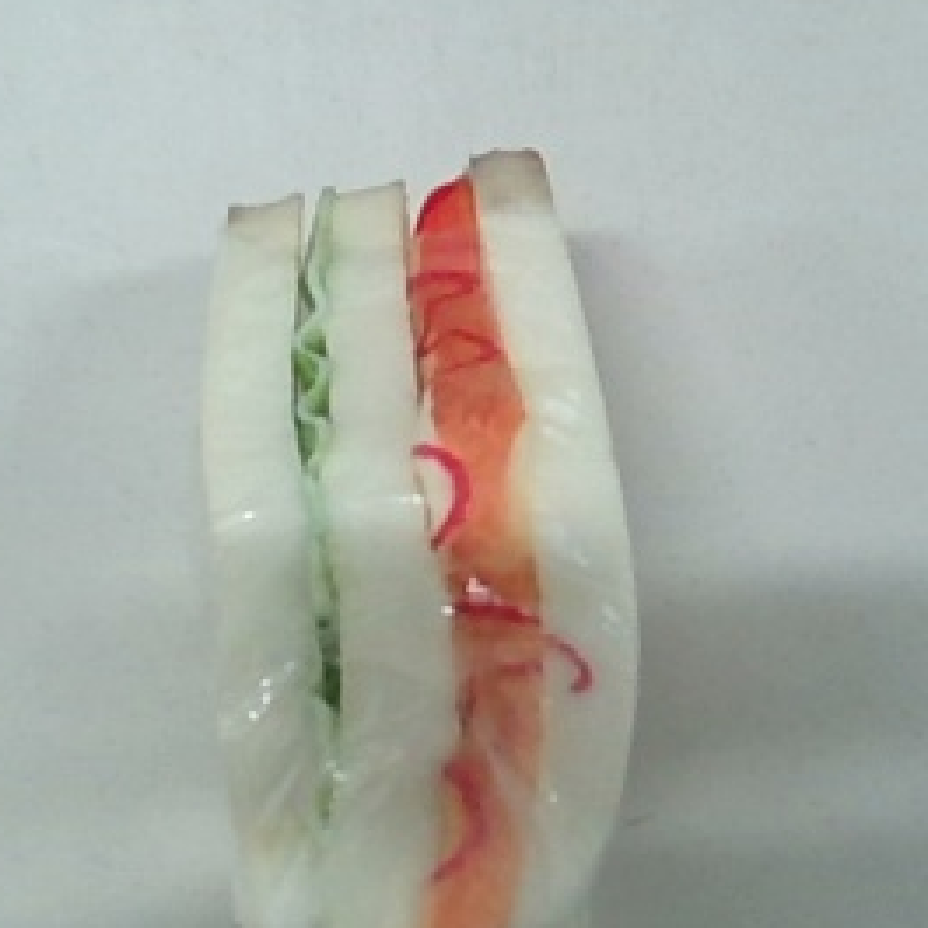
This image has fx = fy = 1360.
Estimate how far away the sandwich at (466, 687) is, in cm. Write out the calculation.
Real span ≈ 4.7 cm
Endpoints: (220, 702), (636, 677)
Span in the image = sqrt((636 - 220)^2 + (702 - 677)^2) = 417 px
Depth = focal length * real span / span in the image = 1360 * 4.7 / 417 = 15.3 cm
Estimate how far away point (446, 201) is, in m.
0.19
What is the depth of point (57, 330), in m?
0.23
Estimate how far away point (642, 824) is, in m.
0.25
